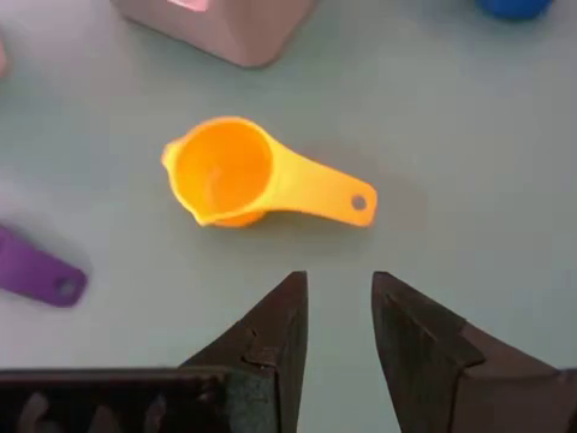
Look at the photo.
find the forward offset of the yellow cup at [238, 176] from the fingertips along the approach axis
Along the gripper's pointing direction, the yellow cup at [238, 176] lies ahead of the fingertips by 18.6 cm.
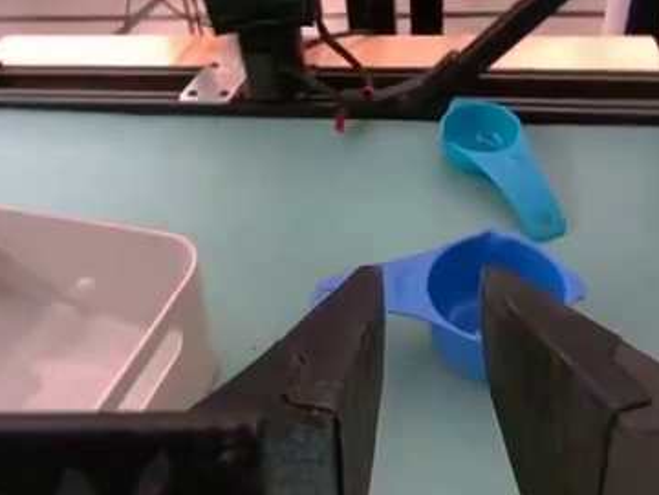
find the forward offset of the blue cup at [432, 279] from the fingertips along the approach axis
Along the gripper's pointing direction, the blue cup at [432, 279] lies ahead of the fingertips by 18.4 cm.
